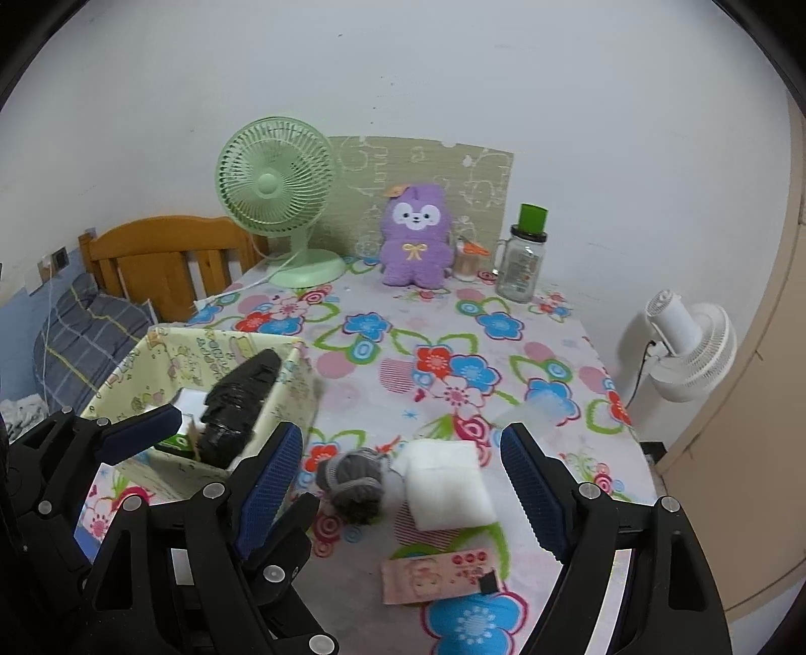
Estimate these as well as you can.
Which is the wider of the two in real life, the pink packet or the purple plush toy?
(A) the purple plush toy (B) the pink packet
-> (A)
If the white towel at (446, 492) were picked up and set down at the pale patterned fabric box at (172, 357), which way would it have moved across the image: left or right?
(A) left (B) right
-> (A)
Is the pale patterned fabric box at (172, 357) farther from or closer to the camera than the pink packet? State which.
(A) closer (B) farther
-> (B)
